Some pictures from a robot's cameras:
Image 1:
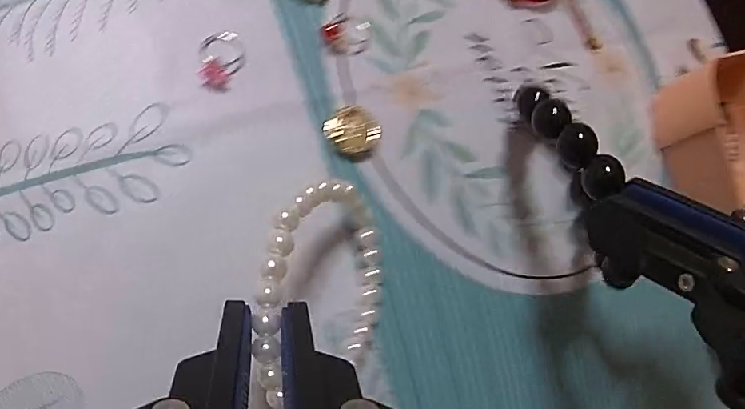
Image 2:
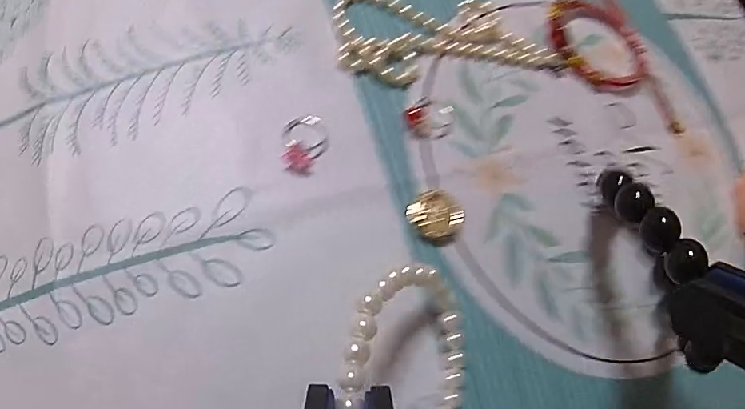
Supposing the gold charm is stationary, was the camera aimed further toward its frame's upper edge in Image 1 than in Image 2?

no

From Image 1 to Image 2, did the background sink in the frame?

yes

